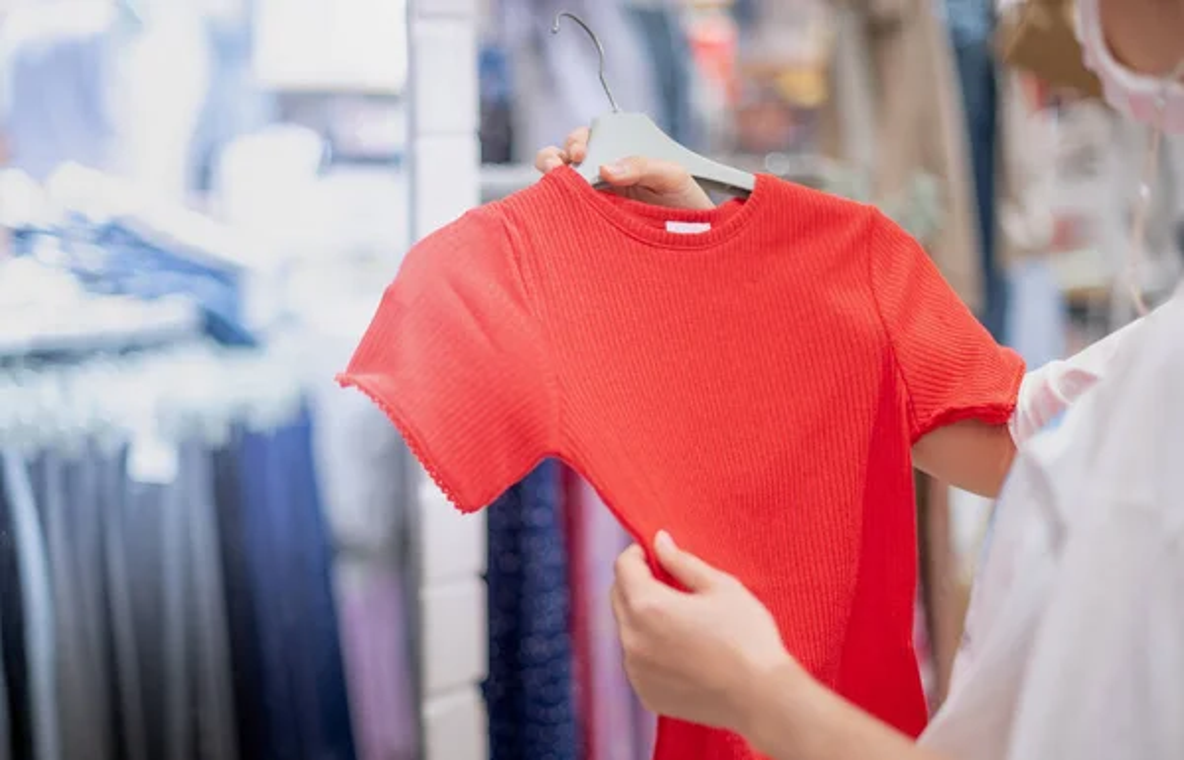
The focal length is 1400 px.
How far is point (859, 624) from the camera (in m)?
1.28
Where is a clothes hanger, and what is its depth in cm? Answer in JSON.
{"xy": [646, 141], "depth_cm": 128.0}
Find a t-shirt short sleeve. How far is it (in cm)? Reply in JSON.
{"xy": [460, 362], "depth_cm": 112.8}
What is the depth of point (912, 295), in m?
1.28
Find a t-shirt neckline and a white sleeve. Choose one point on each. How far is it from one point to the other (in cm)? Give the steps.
T-shirt neckline: pixel (662, 216), depth ~ 127.4 cm
White sleeve: pixel (1062, 383), depth ~ 121.6 cm
Difference across the image ~ 37.8 cm
Depth difference = 127.4 - 121.6 = 5.8 cm
Distance = sqrt(difference across the image**2 + depth difference**2) = sqrt(37.8**2 + 5.8**2) = 38.2 cm
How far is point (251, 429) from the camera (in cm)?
160.4
